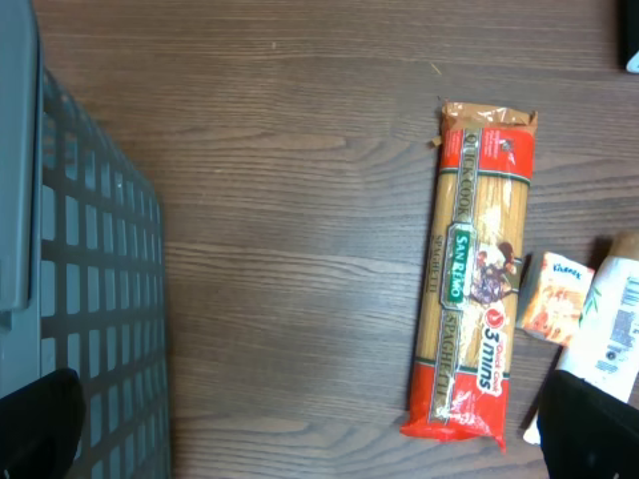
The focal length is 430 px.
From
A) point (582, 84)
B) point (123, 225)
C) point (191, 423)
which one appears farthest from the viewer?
point (582, 84)

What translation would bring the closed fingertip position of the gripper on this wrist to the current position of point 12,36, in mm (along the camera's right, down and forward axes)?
(-112, -111, 64)

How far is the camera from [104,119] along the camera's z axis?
45.3 centimetres

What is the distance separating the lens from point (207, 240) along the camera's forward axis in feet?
1.430

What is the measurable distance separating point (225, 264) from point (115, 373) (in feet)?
0.587

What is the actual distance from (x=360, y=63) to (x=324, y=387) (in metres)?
0.334

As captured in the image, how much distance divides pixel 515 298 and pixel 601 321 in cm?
7.3

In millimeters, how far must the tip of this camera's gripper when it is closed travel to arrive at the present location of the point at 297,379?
340

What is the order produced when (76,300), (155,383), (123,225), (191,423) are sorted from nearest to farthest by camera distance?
(76,300) → (123,225) → (155,383) → (191,423)

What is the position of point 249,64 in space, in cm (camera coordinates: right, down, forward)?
(-7.5, -18.7, 45.8)

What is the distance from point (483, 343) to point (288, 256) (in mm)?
197

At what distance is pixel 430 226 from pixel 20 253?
0.356m

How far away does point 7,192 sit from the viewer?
154 millimetres

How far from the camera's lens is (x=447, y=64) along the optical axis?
45.5 centimetres

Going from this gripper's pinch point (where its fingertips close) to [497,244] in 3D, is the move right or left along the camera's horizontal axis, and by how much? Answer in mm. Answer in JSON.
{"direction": "right", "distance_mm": 165}

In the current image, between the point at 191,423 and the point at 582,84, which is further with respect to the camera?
the point at 582,84

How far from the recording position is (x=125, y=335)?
0.959 ft

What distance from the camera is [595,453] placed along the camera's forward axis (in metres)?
0.075

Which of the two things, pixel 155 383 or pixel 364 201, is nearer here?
pixel 155 383

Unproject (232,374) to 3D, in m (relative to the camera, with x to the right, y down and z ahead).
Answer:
(-0.086, 0.132, 0.420)

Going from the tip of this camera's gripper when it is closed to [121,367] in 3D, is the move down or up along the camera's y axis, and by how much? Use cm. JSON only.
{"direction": "down", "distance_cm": 5.1}

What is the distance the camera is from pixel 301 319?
42.5 cm

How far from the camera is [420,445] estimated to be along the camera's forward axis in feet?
1.345

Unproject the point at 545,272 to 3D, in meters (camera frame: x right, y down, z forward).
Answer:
(0.204, 0.030, 0.396)

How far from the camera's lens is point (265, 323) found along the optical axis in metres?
0.425

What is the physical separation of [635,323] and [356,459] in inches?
10.84

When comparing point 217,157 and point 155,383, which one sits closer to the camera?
point 155,383
